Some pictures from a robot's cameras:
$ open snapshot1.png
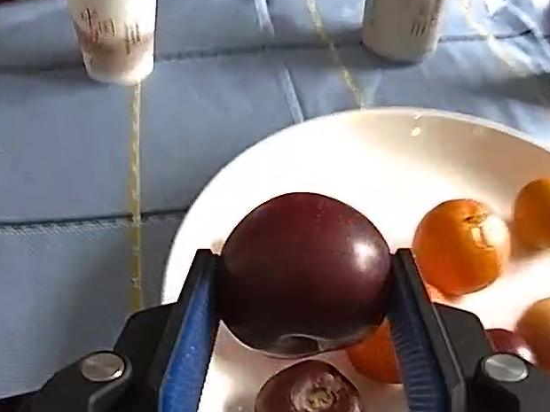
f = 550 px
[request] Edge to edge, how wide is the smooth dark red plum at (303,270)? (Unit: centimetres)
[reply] 3.7 cm.
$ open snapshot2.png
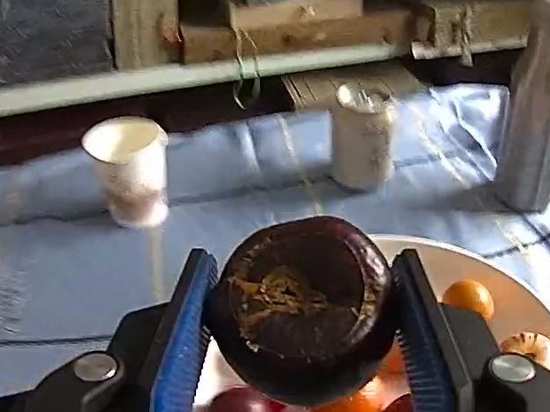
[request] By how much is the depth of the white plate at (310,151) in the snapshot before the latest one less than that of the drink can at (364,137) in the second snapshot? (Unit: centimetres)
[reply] 21.8 cm.
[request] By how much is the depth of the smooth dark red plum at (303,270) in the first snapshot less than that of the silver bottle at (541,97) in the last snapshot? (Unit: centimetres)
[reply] 35.6 cm.
